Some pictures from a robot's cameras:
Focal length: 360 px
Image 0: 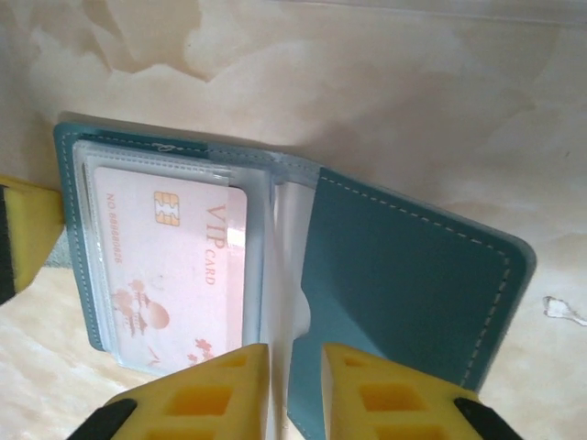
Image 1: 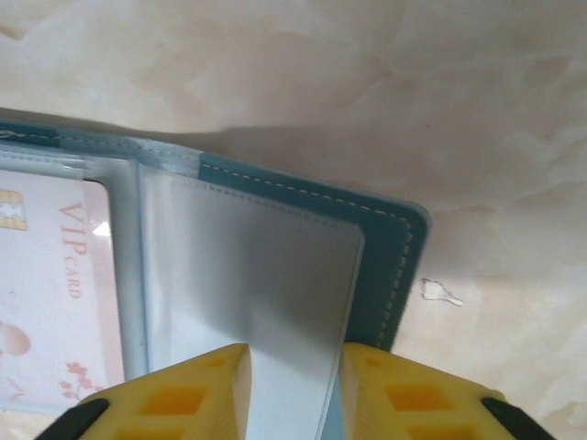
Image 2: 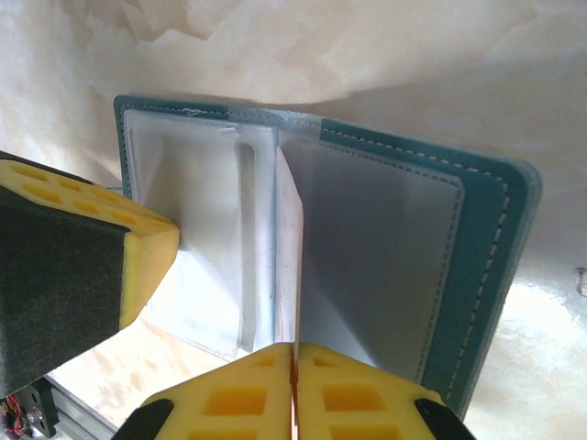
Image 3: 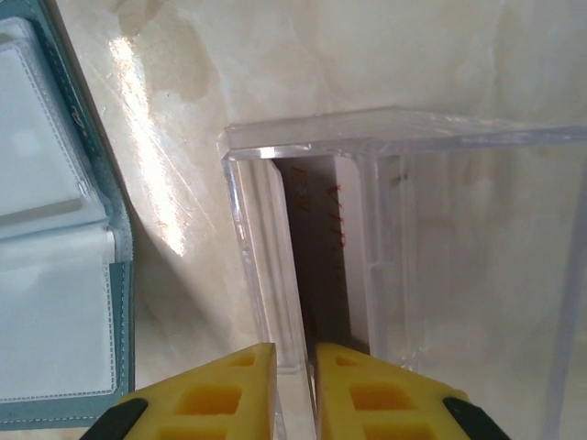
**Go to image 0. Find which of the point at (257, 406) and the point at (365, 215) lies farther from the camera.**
the point at (365, 215)

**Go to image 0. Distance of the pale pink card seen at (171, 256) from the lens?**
about 13 centimetres

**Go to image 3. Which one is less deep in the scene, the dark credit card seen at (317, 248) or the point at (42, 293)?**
the dark credit card seen at (317, 248)

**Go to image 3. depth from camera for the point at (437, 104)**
about 11 centimetres

